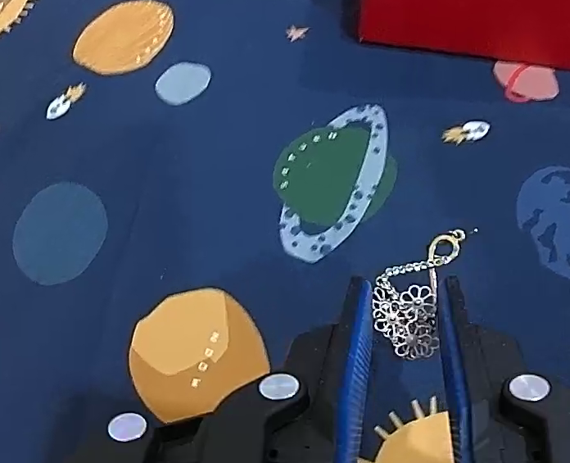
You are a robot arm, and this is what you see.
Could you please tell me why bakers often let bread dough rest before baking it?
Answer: Resting gives the yeast time to produce gas, which makes the dough rise and the bread lighter.
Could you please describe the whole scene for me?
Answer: A silver-coloured piece of jewellery with flower shapes and a chain lies between the black and blue jaws of a gripper. Beneath it is a dark blue surface printed with planets, small rockets and a star. Part of a red object is visible at the top right.
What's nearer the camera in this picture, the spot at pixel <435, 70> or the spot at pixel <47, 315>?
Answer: The spot at pixel <435, 70> and the spot at pixel <47, 315> differ in depth, and the closer of them is the spot at pixel <47, 315>.
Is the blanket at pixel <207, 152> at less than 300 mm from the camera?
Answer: Yes
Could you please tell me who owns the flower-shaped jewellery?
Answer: I'm afraid the photo can't show who owns it.
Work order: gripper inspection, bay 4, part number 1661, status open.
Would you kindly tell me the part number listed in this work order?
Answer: The part number listed is 1661.
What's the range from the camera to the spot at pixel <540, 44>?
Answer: Looking through the camera, the spot at pixel <540, 44> is about 209 mm away.
